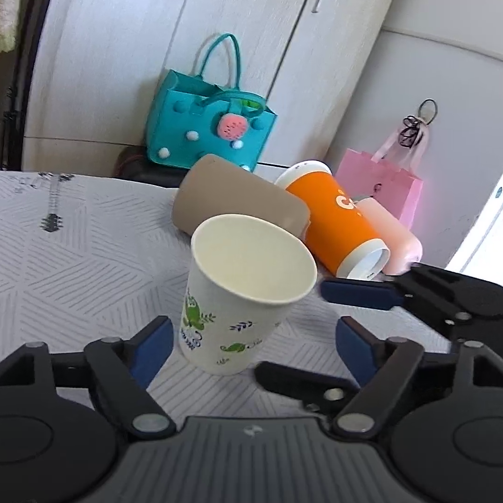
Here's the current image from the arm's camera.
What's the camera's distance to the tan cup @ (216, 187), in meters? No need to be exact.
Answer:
Around 0.28 meters.
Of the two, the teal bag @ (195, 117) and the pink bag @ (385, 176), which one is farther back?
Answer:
The pink bag.
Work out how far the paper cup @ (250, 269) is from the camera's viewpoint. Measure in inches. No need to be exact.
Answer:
Around 7 inches.
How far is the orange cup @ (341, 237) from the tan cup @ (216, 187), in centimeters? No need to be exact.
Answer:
Around 13 centimeters.
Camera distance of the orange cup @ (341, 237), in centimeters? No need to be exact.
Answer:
Around 33 centimeters.
